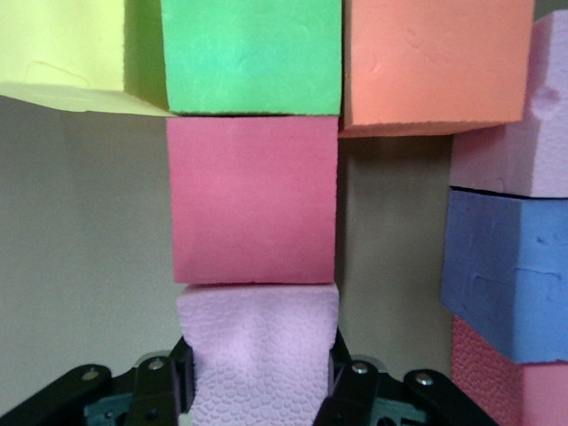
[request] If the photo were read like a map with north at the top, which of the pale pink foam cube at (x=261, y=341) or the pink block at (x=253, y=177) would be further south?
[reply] the pale pink foam cube
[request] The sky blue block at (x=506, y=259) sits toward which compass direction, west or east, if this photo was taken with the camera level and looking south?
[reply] west
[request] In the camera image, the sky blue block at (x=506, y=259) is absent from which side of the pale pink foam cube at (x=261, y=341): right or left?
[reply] left
